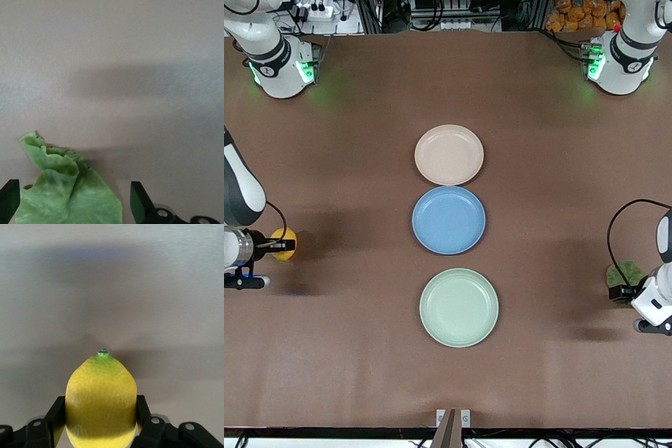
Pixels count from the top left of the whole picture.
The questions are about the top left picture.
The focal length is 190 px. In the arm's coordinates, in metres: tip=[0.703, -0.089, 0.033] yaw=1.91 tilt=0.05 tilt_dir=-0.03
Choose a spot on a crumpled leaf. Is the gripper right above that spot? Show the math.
Crumpled leaf: at (68, 199)
Where the gripper would land: (76, 180)
Gap right in the picture ≈ -0.009 m
Gap up in the picture ≈ -0.026 m
Picture right, in the arm's axes = (cos(yaw), sin(yaw)) = (cos(1.91), sin(1.91)) = (-0.333, 0.943)
Picture up, in the arm's axes = (-sin(yaw), cos(yaw)) = (-0.943, -0.333)
Move = gap right × picture right + gap up × picture up = -0.009 × (-0.333, 0.943) + (-0.026) × (-0.943, -0.333) = (0.028, 0.000) m
Goal = tip + move = (0.703, -0.089) + (0.028, 0.000) = (0.731, -0.089) m
Distance to move = √(0.028² + 0.000²) = 0.028 m
Lined up (within 0.02 m)? 0.028 ≥ 0.02, so no
